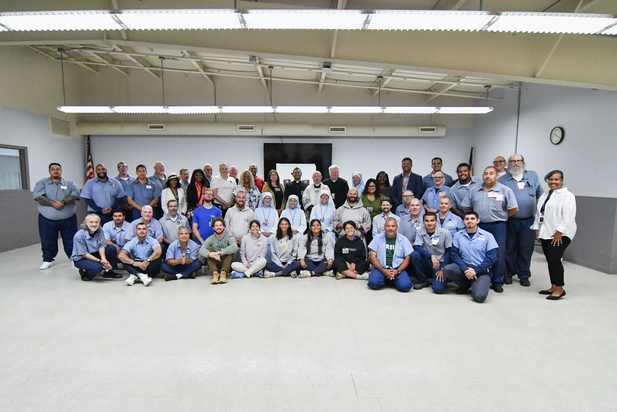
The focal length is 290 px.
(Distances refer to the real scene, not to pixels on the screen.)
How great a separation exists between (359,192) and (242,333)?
417 cm

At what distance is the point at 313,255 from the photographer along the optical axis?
4754mm

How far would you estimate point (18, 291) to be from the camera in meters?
3.91

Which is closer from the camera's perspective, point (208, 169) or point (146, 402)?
point (146, 402)

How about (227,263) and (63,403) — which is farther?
(227,263)

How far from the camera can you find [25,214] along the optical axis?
21.8 feet

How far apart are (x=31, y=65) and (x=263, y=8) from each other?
294 inches

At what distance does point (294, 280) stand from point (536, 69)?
4609 millimetres

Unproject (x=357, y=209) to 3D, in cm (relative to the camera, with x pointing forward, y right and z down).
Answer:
(507, 84, 5)

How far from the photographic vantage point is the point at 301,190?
639cm

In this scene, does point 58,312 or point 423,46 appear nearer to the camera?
point 58,312

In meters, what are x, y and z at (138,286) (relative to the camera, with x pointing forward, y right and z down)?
(4.18, -2.42, 1.14)

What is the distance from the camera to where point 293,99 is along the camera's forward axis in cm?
916

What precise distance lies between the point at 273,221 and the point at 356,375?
3.31 meters

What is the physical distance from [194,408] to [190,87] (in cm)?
922

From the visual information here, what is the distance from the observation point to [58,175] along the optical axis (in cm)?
508

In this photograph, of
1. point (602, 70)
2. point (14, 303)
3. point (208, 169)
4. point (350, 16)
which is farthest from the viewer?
point (208, 169)

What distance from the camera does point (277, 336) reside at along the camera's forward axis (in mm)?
2723

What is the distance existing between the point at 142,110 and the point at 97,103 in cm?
329

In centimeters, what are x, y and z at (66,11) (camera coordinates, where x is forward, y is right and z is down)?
(294, -242, -194)

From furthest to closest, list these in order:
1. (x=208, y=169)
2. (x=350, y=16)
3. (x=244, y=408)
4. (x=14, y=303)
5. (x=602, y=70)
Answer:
1. (x=208, y=169)
2. (x=602, y=70)
3. (x=14, y=303)
4. (x=350, y=16)
5. (x=244, y=408)

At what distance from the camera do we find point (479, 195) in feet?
13.5

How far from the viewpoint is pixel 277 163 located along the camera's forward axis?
9.29 m
